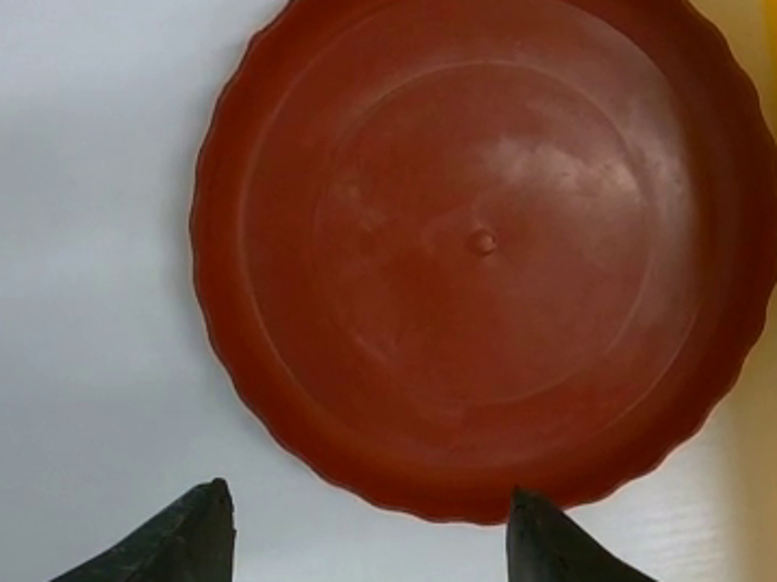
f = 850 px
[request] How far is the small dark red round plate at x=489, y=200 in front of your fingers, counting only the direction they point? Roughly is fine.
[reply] 0.13 m.
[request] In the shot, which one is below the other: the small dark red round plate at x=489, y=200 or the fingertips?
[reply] The fingertips.
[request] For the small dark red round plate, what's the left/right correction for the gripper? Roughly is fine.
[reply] 0.03 m right.
